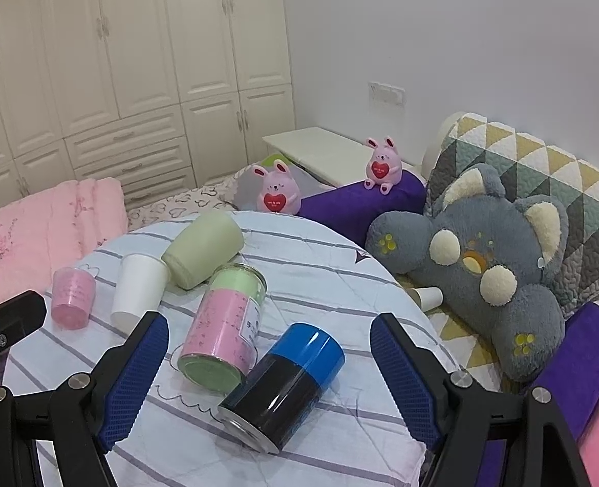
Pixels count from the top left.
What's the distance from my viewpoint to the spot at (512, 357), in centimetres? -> 53.0 cm.
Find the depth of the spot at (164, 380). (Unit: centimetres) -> 29.2 cm.
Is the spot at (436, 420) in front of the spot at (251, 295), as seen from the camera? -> Yes.
